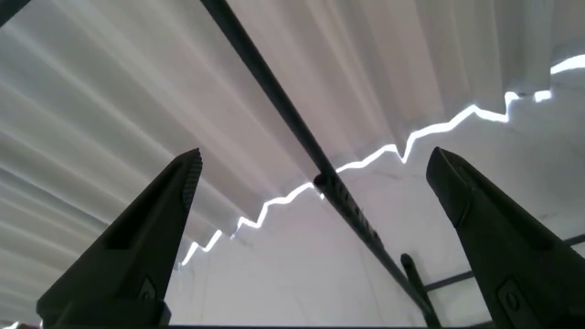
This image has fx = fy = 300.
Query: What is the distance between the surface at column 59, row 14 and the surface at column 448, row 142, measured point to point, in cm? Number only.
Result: 143.7
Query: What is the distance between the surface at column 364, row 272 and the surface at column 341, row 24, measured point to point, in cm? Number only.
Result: 87.6
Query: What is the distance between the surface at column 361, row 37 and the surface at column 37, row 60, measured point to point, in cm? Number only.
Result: 104.6
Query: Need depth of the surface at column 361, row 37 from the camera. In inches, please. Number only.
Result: 40.1
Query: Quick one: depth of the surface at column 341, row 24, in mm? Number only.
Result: 976
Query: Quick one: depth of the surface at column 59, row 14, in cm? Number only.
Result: 84.4
